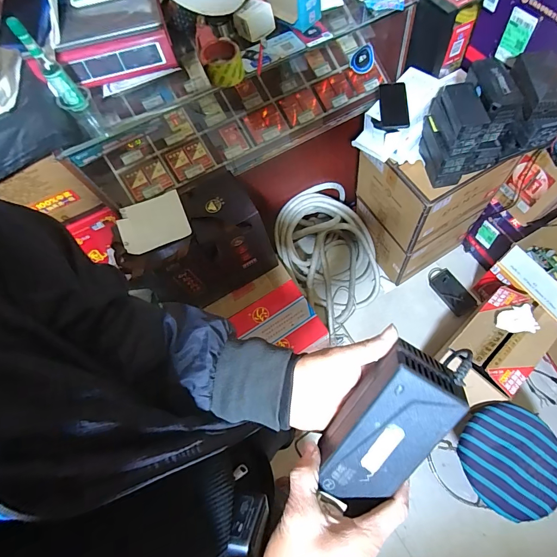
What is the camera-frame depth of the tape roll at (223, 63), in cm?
80.6
